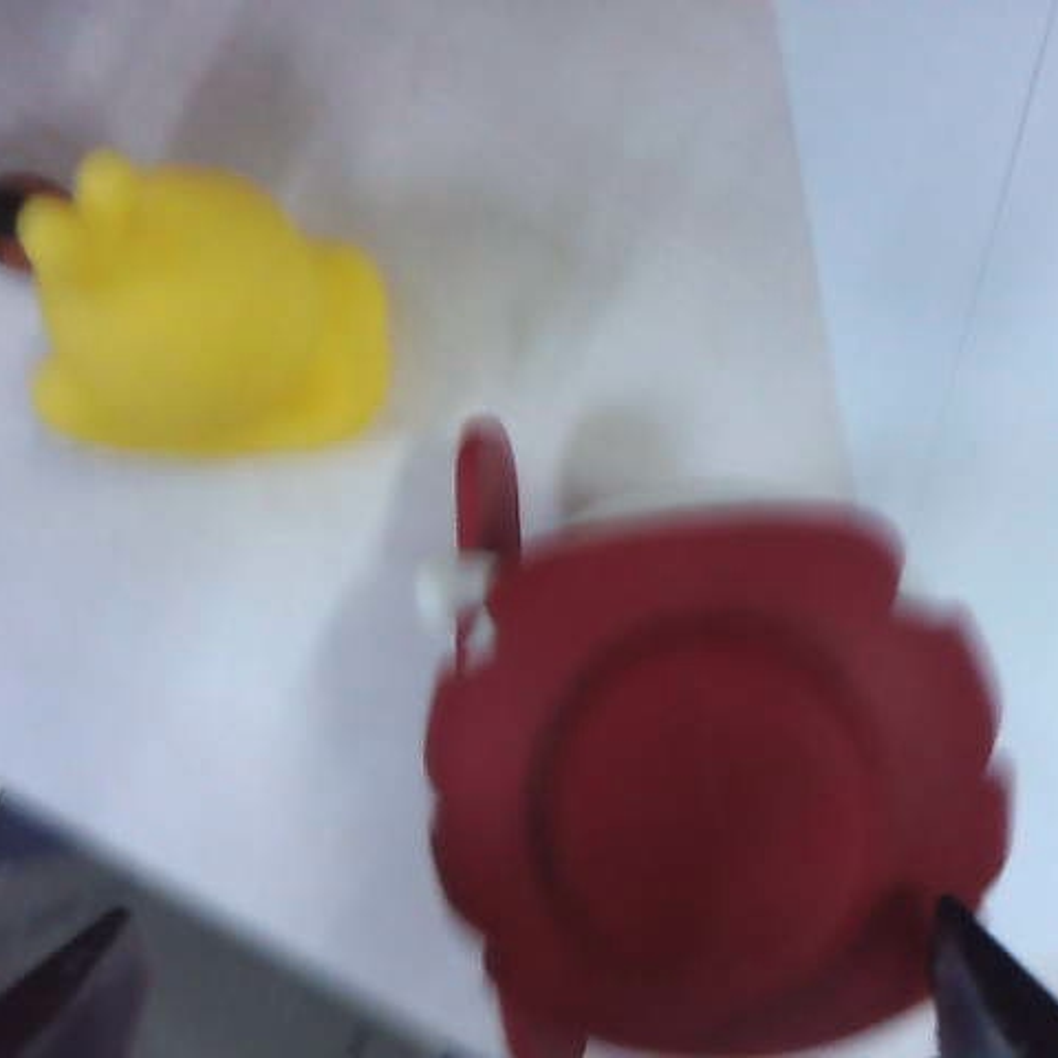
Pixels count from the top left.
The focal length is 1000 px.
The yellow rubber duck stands 2.3 in high.
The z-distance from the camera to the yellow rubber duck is 5.1 in.
